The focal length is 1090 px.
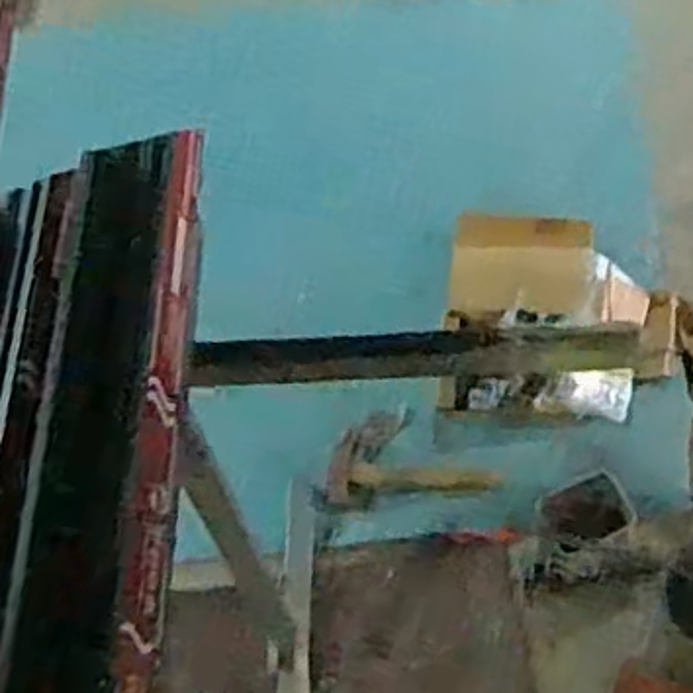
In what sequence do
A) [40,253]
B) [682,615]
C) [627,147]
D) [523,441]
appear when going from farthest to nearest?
[627,147] > [523,441] > [682,615] > [40,253]

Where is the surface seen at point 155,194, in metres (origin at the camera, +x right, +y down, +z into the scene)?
(-0.147, -0.119, 0.892)

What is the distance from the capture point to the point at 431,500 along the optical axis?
6.042 feet

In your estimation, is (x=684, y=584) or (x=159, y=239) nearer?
(x=159, y=239)

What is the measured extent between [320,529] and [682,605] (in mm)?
603

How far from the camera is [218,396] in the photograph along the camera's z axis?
1836 millimetres

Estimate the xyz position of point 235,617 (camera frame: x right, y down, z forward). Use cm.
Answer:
(-16.5, 41.5, 169.3)

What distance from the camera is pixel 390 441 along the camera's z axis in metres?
1.876

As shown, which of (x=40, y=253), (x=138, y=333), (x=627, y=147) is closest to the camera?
(x=138, y=333)

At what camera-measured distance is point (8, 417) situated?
0.804 m

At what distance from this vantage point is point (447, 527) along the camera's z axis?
71.25 inches

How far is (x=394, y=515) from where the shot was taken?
1837mm

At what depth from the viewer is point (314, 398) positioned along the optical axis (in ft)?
6.171

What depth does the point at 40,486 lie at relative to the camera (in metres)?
0.756

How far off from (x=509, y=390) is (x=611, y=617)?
16.50 inches

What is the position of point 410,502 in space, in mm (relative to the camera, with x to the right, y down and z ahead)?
(110, 264, 1845)

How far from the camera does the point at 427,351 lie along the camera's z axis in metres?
0.970

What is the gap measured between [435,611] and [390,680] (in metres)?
0.128

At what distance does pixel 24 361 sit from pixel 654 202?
1.488 meters

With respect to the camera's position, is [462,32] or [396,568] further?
[462,32]

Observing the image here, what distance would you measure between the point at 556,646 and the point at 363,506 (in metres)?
0.398

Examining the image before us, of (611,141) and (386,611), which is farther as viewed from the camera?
(611,141)

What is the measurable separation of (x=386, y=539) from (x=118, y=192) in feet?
3.426
